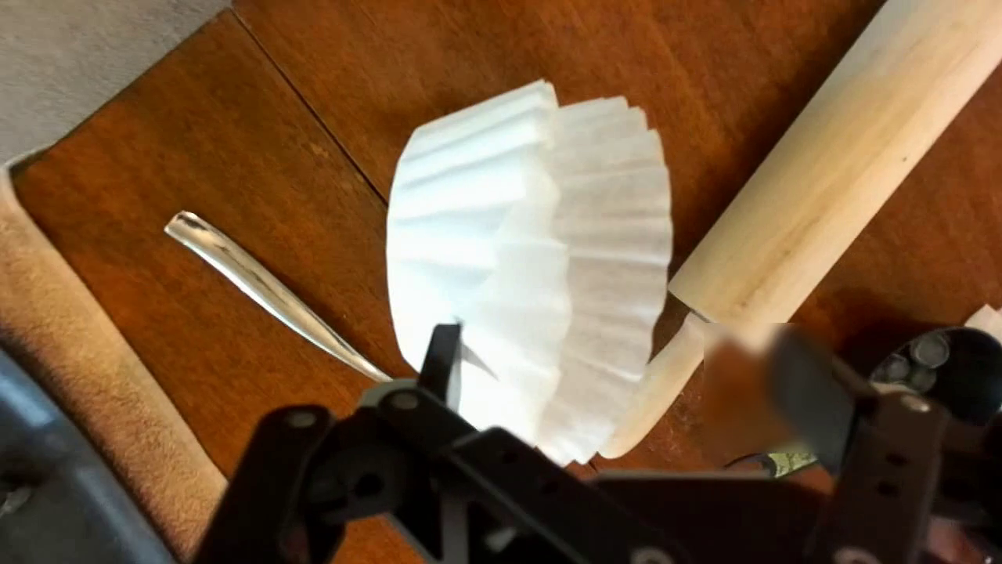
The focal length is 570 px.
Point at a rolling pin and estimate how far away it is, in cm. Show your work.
Position in the image: (830, 180)
Edges: (747, 182), (838, 257)
Apparent span = √((838 − 747)² + (257 − 182)²) = 118 px
Actual span ≈ 5.5 cm
Distance = focal length × actual span / apparent span = 570 × 5.5 / 118 = 26.6 cm
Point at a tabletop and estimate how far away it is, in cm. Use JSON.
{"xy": [258, 134], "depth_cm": 27.8}
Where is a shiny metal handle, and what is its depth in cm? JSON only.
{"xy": [273, 300], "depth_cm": 29.5}
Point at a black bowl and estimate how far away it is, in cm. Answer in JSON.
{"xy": [959, 379], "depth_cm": 33.6}
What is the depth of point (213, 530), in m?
0.082
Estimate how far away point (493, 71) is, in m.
0.283
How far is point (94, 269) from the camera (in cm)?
28.3
